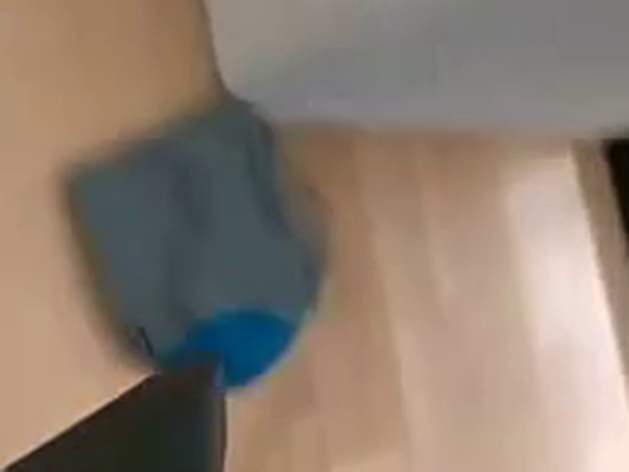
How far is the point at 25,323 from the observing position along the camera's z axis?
31.7 centimetres

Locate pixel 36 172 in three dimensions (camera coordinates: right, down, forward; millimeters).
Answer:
(-95, -22, 334)

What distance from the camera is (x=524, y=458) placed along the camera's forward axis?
1.473ft

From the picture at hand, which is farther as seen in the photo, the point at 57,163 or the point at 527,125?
the point at 527,125

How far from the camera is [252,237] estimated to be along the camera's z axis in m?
0.369

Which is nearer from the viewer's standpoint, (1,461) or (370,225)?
(1,461)

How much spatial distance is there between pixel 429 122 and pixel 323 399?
13.7 cm

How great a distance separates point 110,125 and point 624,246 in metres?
0.325

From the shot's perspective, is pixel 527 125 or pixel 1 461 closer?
pixel 1 461

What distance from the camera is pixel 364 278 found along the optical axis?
1.367 ft

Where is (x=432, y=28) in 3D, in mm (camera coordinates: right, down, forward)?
(38, -67, 307)

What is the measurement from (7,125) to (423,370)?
0.204 meters

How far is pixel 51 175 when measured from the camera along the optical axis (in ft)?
1.105

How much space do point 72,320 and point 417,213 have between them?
183 mm

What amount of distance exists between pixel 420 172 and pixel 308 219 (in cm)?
8.1

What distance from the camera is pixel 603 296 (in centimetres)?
52.6

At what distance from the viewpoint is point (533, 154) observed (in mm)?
520

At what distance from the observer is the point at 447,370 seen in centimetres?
43.4

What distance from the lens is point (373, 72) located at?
0.345m

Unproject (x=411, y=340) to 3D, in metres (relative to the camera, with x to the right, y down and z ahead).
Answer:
(0.044, 0.047, 0.424)
